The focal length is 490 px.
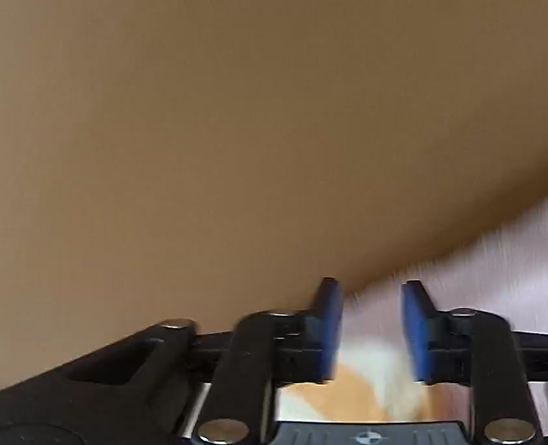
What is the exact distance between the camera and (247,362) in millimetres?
81

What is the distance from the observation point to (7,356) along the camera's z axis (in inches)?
12.80

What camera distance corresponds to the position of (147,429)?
0.06 meters

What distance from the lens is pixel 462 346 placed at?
91mm

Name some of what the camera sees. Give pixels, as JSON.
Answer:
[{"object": "shirt", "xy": [353, 389]}]

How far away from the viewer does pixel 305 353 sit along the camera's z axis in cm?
9.4

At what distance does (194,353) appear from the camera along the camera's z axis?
0.09m

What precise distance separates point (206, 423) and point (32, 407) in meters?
0.03

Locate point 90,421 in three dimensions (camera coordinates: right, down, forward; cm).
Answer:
(-2.7, 2.8, 6.1)

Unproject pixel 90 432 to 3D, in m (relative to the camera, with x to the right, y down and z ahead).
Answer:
(-0.026, 0.028, 0.059)

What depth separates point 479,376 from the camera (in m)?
0.07

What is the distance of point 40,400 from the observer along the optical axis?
65 millimetres
